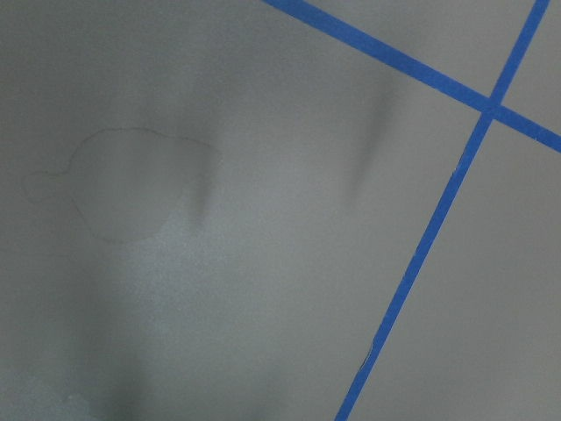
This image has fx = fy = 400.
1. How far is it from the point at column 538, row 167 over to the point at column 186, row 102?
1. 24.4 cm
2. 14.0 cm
1
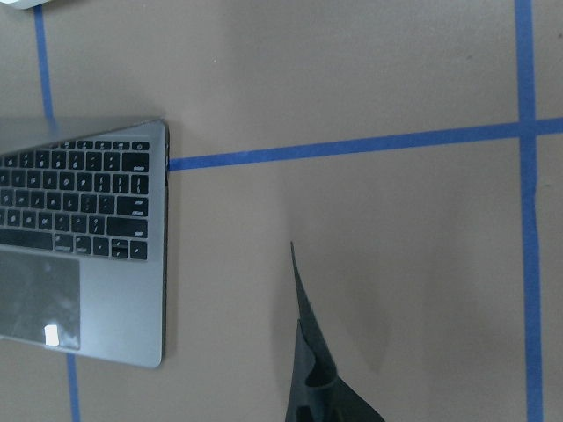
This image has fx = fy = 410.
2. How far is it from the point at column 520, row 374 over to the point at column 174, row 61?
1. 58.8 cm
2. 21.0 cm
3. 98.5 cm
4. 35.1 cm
4
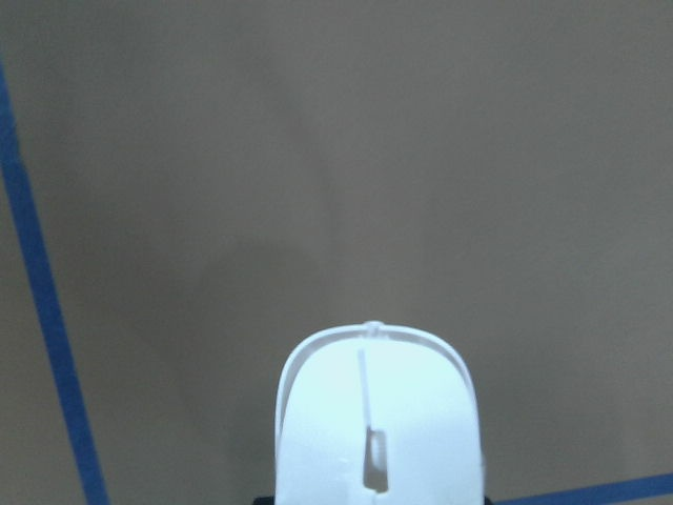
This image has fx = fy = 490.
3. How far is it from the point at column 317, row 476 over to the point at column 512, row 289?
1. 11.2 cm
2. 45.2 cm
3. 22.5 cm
1
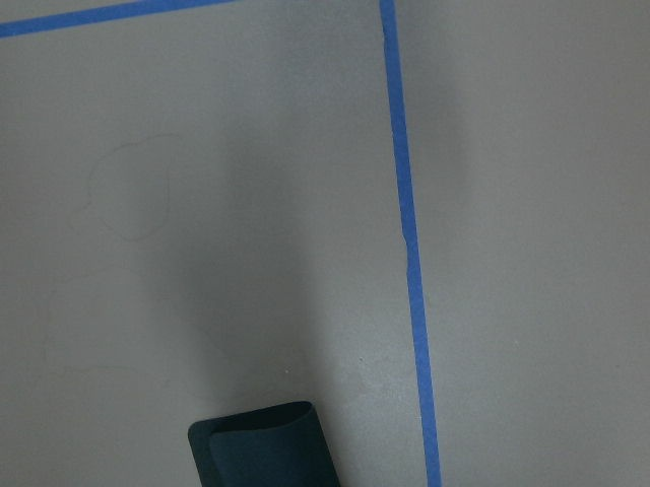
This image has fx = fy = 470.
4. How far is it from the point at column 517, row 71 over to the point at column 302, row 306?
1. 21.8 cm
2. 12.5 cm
1
